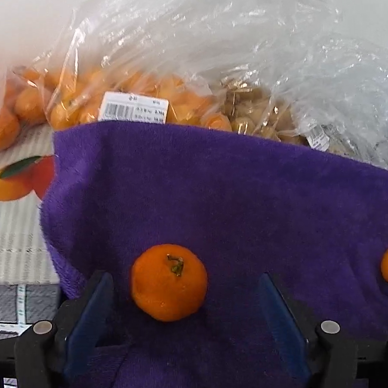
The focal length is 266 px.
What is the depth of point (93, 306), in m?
0.085
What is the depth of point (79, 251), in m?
0.128
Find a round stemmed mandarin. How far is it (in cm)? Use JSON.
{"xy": [169, 281], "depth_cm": 12.6}
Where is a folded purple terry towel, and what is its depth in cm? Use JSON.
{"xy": [233, 200], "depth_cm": 19.8}
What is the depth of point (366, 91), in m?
0.243
